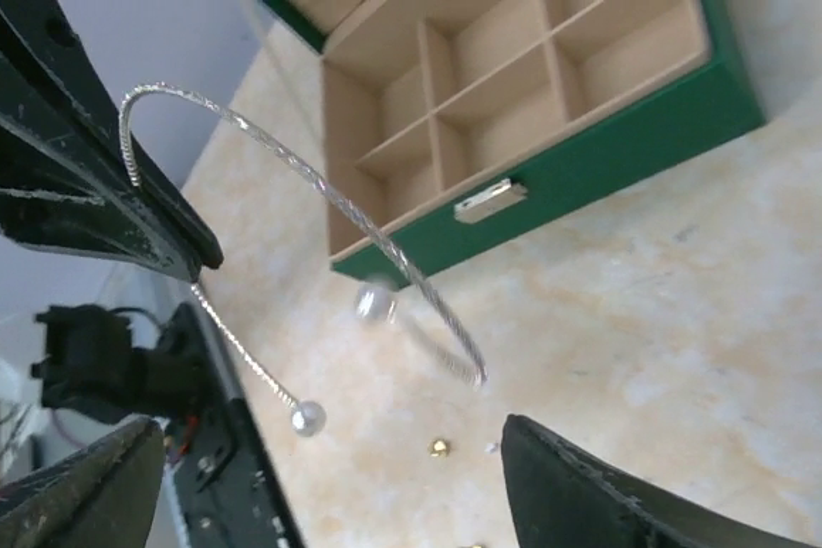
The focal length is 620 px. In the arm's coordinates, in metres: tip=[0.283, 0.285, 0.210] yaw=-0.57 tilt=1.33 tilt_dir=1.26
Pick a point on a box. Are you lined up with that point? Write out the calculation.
Box: at (513, 105)
Spot straight below the gripper: (641, 494)
Offset right in the picture ≈ -0.034 m
Offset up in the picture ≈ 0.233 m
Picture right, in the arm's axes = (cos(yaw), sin(yaw)) = (cos(-0.57), sin(-0.57)) = (0.842, -0.540)
Picture up, in the arm's axes = (-sin(yaw), cos(yaw)) = (0.540, 0.842)
Move = offset right · picture right + offset up · picture up = -0.034 · (0.842, -0.540) + 0.233 · (0.540, 0.842) = (0.097, 0.215) m
Target = tip + move = (0.283, 0.285) + (0.097, 0.215) = (0.380, 0.500) m
Length of the move = √(0.097² + 0.215²) = 0.236 m
Lined up (within 0.02 m)? 0.236 ≥ 0.02, so no
